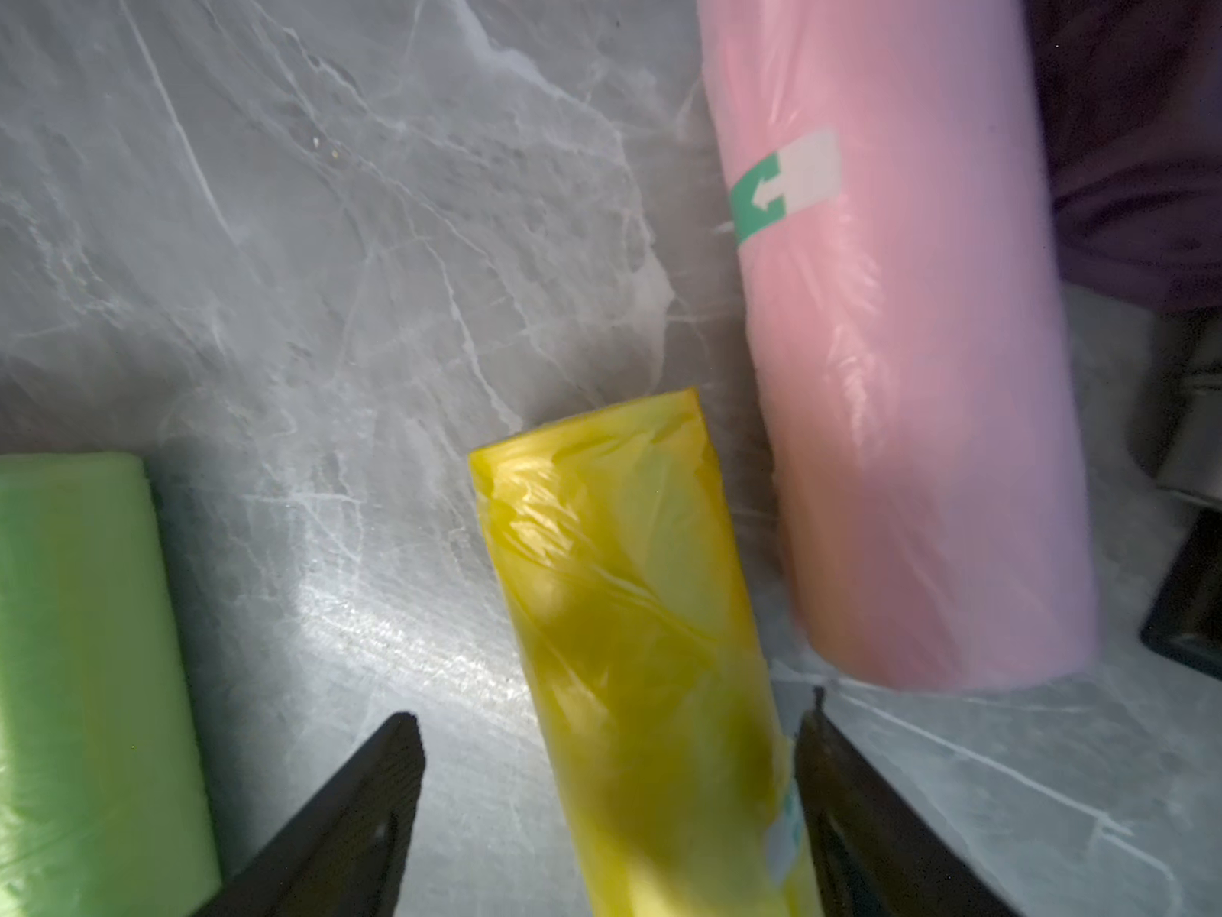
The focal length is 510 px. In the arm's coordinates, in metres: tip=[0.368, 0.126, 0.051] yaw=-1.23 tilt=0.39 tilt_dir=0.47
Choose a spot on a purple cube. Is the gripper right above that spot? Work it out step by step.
Purple cube: pixel (1197, 143)
Where the gripper would land: (608, 743)
Gap right in the picture ≈ 0.081 m
Gap up in the picture ≈ 0.092 m
Picture right, in the arm's axes = (cos(yaw), sin(yaw)) = (cos(-1.23), sin(-1.23)) = (0.334, -0.942)
Picture up, in the arm's axes = (-sin(yaw), cos(yaw)) = (0.942, 0.334)
Move = gap right × picture right + gap up × picture up = 0.081 × (0.334, -0.942) + 0.092 × (0.942, 0.334) = (0.114, -0.046) m
New position = tip + move = (0.368, 0.126) + (0.114, -0.046) = (0.482, 0.080) m
Distance to move = √(0.114² + (-0.046)²) = 0.123 m
Lined up (within 0.02 m)? 0.123 ≥ 0.02, so no
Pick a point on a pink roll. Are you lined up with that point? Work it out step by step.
Pink roll: pixel (901, 396)
Where the gripper would land: (608, 743)
Gap right in the picture ≈ 0.047 m
Gap up in the picture ≈ 0.060 m
Picture right, in the arm's axes = (cos(yaw), sin(yaw)) = (cos(-1.23), sin(-1.23)) = (0.334, -0.942)
Picture up, in the arm's axes = (-sin(yaw), cos(yaw)) = (0.942, 0.334)
Move = gap right × picture right + gap up × picture up = 0.047 × (0.334, -0.942) + 0.060 × (0.942, 0.334) = (0.072, -0.024) m
New position = tip + move = (0.368, 0.126) + (0.072, -0.024) = (0.440, 0.102) m
Distance to move = √(0.072² + (-0.024)²) = 0.076 m
Lined up (within 0.02 m)? 0.076 ≥ 0.02, so no
